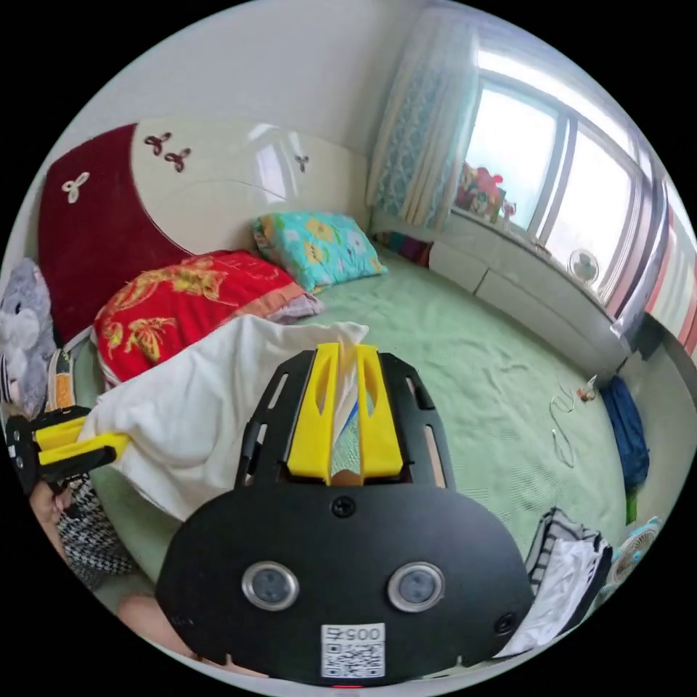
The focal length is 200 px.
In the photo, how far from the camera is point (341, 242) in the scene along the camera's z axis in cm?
69.9

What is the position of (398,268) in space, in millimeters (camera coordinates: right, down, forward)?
(251, -445, 1008)

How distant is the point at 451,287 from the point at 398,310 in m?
0.58

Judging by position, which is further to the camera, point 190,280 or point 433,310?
point 433,310

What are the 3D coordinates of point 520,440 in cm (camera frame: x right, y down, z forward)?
(42.7, 22.1, 37.3)

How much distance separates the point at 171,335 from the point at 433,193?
1241mm

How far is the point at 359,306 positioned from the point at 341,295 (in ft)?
0.25

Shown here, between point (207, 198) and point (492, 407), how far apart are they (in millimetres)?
997

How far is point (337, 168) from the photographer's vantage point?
2.463 feet

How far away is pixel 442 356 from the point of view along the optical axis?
0.54 metres

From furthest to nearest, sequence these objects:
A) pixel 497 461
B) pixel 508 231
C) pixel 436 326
pixel 508 231 → pixel 436 326 → pixel 497 461

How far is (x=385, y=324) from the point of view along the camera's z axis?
0.60 metres

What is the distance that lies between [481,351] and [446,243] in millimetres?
757

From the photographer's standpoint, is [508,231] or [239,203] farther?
[508,231]

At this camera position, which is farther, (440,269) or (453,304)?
(440,269)

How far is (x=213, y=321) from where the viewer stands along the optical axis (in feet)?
1.19

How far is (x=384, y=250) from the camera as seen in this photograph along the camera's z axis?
1189mm

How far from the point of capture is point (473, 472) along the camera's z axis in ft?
1.00

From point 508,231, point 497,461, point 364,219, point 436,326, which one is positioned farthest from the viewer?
point 364,219

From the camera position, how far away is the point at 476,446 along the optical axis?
13.60 inches

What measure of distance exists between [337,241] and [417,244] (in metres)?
0.67

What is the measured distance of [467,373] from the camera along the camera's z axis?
0.51 meters

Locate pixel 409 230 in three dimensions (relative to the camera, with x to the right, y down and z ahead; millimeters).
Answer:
(365, -752, 1096)
